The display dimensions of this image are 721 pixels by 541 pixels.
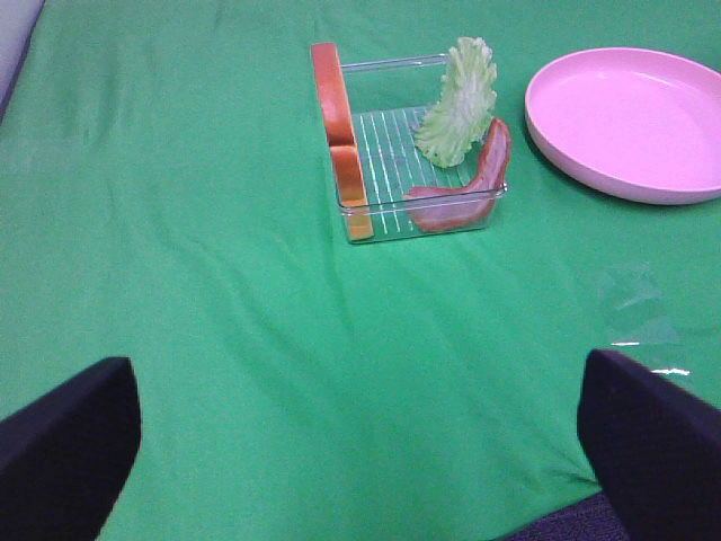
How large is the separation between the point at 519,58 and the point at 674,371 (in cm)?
38.0

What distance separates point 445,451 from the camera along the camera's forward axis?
1.154 feet

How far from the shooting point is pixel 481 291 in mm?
427

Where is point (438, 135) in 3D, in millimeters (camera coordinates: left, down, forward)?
(-75, -102, 517)

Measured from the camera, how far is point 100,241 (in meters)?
0.469

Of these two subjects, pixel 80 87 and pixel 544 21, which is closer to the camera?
pixel 80 87

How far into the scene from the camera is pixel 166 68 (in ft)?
2.057

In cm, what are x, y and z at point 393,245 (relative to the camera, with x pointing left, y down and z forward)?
(-2.9, -0.1, 45.8)

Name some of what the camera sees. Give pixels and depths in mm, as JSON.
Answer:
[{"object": "lettuce leaf", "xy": [457, 103], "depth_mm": 489}]

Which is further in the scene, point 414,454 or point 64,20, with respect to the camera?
point 64,20

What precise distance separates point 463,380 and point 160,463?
0.667ft

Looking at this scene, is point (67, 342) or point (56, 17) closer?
point (67, 342)

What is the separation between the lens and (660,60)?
0.562 metres

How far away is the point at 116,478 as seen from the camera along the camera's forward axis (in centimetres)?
11.0

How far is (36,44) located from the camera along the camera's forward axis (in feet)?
2.183

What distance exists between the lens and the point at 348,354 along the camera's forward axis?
0.396 meters

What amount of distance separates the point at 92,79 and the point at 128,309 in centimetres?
32.2

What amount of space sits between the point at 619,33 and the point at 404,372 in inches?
19.63
